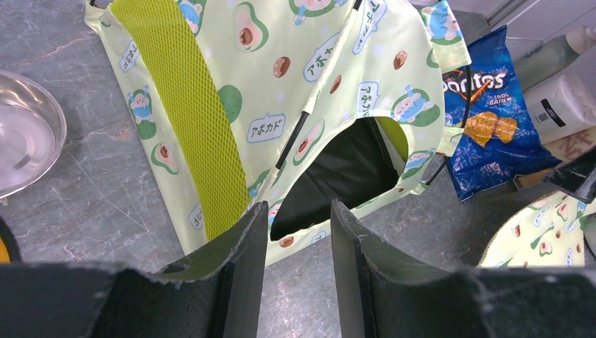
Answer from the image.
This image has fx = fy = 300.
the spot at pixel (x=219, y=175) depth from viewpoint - 282 millimetres.
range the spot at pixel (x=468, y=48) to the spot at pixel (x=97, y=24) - 610 millimetres.
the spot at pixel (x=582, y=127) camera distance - 562 millimetres.
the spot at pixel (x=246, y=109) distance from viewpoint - 258 millimetres.
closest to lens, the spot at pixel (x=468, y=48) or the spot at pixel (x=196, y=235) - The spot at pixel (x=196, y=235).
